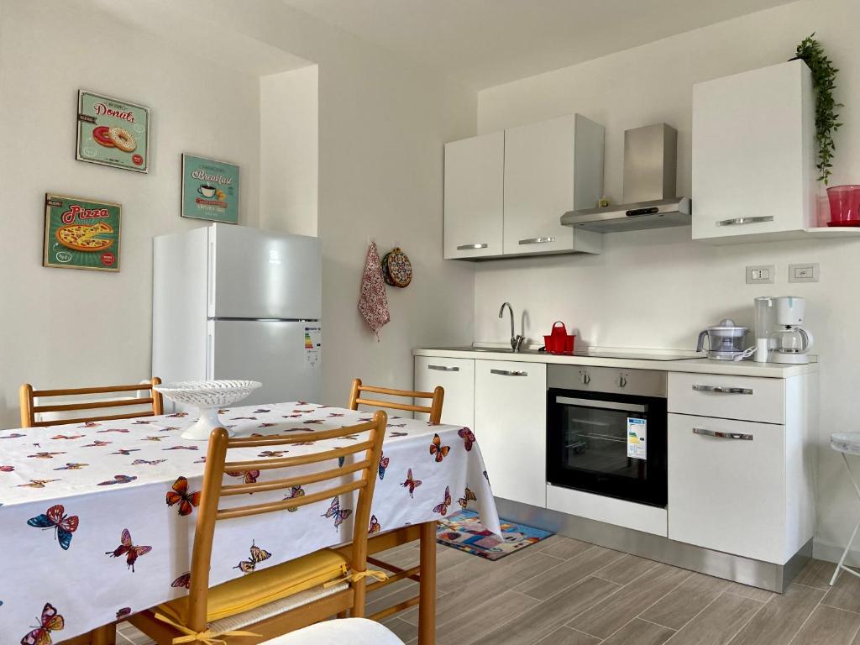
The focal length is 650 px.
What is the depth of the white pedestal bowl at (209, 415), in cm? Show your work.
Opposite edges: (155, 389), (261, 384)
Actual size: about 28.0 cm
Size in pixels = sqrt((261 - 155)^2 + (389 - 384)^2) = 106 px
Distance from the camera = focal length * actual size / size in pixels = 650 * 28.0 / 106 = 171.7 cm
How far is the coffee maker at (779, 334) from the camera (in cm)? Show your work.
Opposite edges: (786, 295), (785, 363)
Actual size: about 31.7 cm
Size in pixels = sqrt((786 - 785)^2 + (363 - 295)^2) = 68 px
Distance from the camera = focal length * actual size / size in pixels = 650 * 31.7 / 68 = 303.0 cm
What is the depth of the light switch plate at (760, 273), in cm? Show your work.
Opposite edges: (745, 275), (775, 274)
Actual size: about 15.2 cm
Size in pixels = sqrt((775 - 745)^2 + (275 - 274)^2) = 30 px
Distance from the camera = focal length * actual size / size in pixels = 650 * 15.2 / 30 = 329.3 cm
